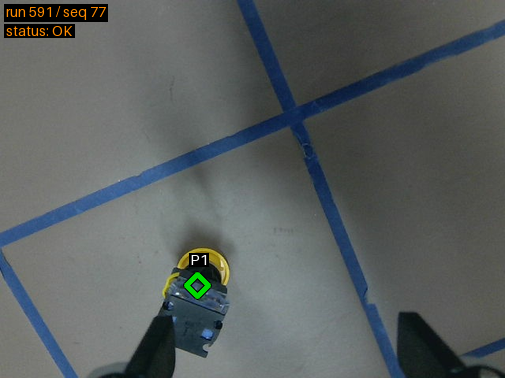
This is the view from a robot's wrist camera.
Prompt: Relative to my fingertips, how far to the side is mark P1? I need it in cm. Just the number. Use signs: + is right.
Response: -4.7

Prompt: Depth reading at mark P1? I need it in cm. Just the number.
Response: 21.9

